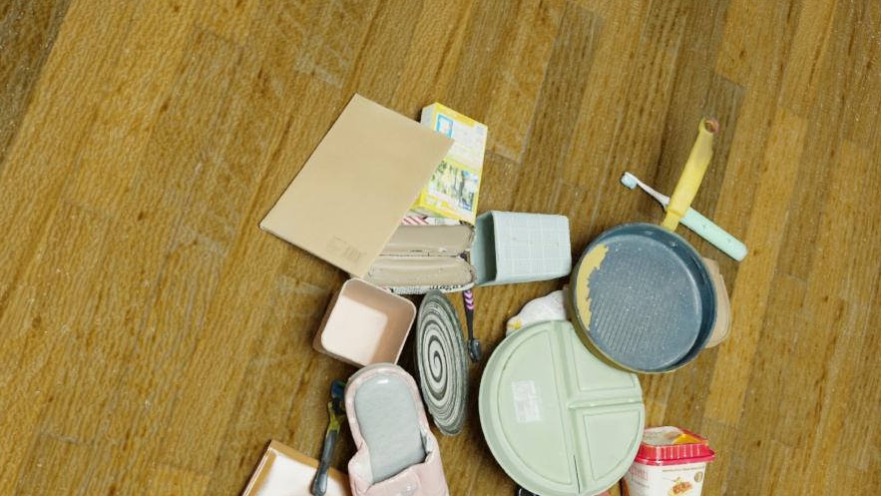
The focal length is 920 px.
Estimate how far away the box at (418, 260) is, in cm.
113.7
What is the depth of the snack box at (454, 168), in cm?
116.9
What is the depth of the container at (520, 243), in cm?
119.0
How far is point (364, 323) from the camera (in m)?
1.044
